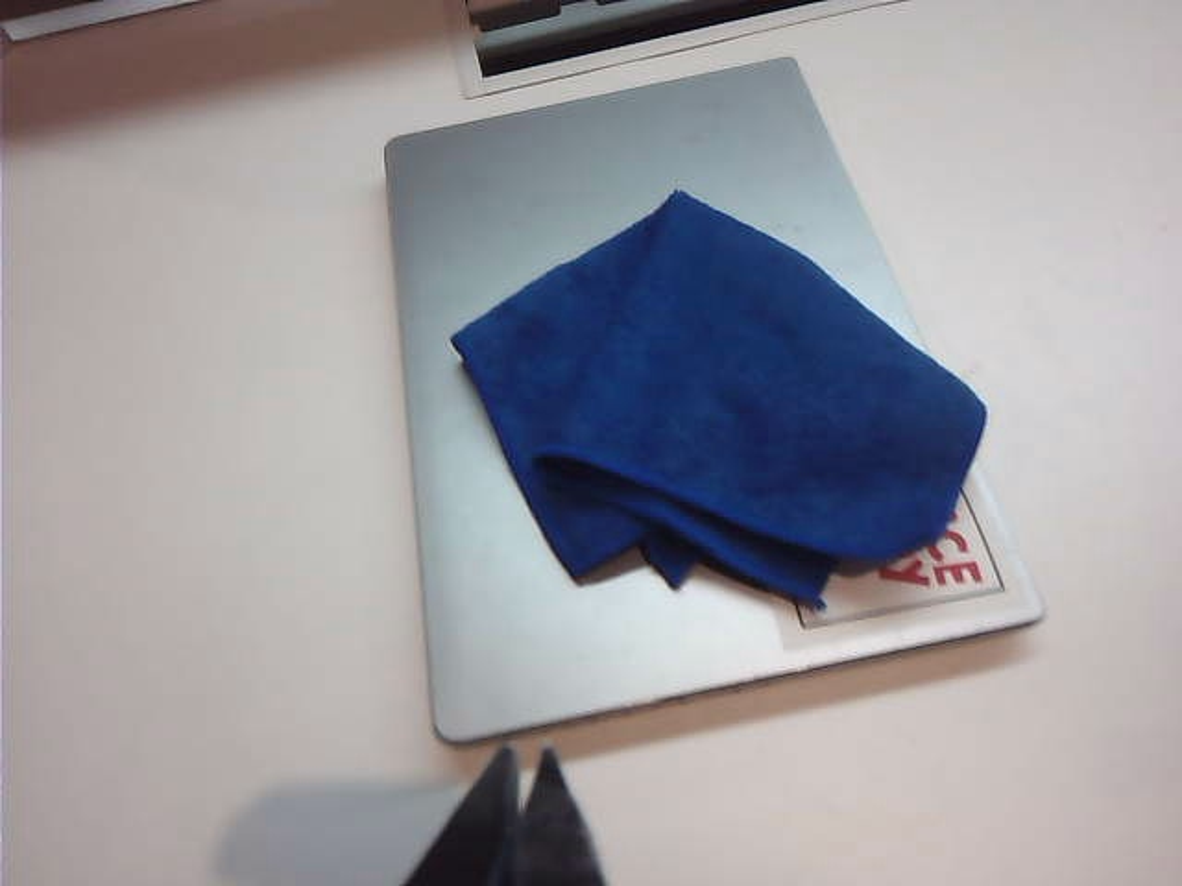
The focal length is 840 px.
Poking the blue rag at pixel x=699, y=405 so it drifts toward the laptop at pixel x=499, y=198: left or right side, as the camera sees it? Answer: right
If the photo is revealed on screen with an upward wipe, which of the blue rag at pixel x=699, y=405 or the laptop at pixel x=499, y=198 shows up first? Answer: the blue rag
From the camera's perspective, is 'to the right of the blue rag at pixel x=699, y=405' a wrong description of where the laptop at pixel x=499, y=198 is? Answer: yes
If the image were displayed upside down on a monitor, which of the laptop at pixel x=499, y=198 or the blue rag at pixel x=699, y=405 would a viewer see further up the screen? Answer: the blue rag
